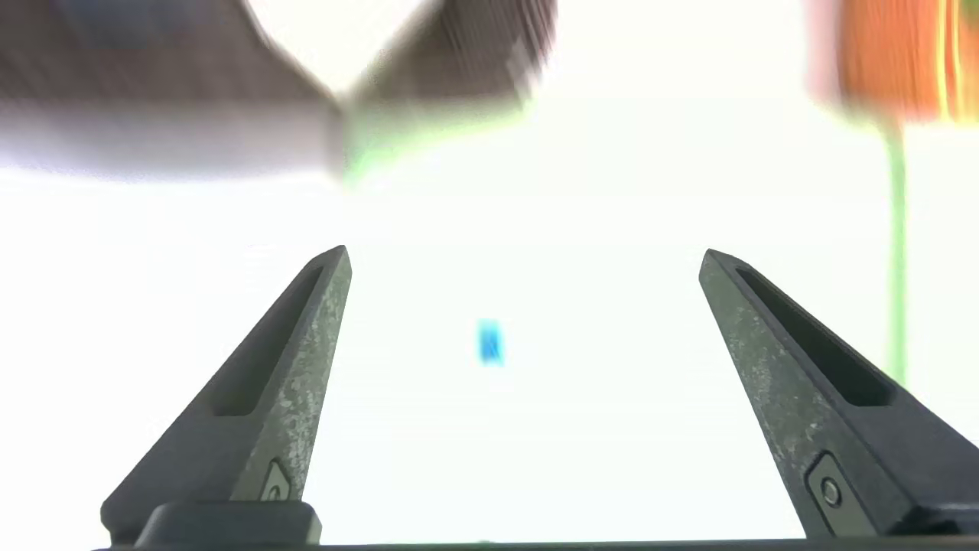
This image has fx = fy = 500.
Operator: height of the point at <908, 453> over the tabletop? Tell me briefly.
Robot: It's 23.7cm up.
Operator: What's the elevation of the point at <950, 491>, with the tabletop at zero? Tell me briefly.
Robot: Its height is 24.2cm.
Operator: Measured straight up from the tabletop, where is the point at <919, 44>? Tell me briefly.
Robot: It's 4.8cm up.
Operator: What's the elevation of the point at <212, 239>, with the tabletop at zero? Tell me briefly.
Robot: It's 0.0cm up.
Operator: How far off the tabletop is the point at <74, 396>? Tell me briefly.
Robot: It's 0.0cm up.
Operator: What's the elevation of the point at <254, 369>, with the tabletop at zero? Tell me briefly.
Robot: It's 20.3cm up.
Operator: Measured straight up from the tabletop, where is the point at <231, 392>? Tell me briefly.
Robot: It's 20.8cm up.
